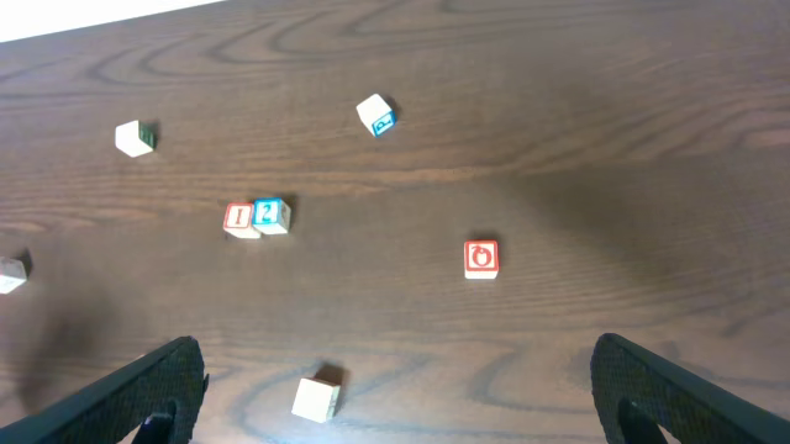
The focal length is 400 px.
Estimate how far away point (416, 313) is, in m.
0.397
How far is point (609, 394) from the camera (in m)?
0.084
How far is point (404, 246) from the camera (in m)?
0.424
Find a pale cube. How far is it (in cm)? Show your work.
Pixel: (316, 392)
Opposite edges: (310, 420), (321, 381)
Apparent size = √((321 − 310)² + (420 − 381)²) = 41 px
Actual size ≈ 3.4 cm
Distance from the camera = focal length × actual size / apparent size = 400 × 3.4 / 41 = 33.2 cm
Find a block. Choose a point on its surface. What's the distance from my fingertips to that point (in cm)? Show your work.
Where the fingertips would meet: at (390, 367), depth ≈ 9.5 cm
Block: at (377, 116), depth ≈ 45.1 cm
Ahead = object depth − fingertip depth = 45.1 − 9.5 = 35.6 cm
Right of the fingertips ≈ -1.6 cm
Down from the fingertips ≈ -15.2 cm
Distance = √(ahead² + right² + down²) = √(35.6² + (-1.6)² + (-15.2)²) = 38.7 cm
